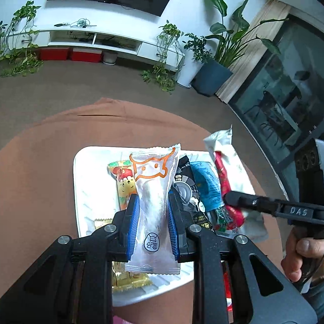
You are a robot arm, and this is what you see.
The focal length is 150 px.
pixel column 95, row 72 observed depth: 120.2 cm
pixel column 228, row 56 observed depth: 148.1 cm
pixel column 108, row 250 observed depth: 6.4 cm
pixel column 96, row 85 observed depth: 109.6 cm
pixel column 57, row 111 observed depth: 79.3 cm
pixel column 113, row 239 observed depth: 7.2 cm
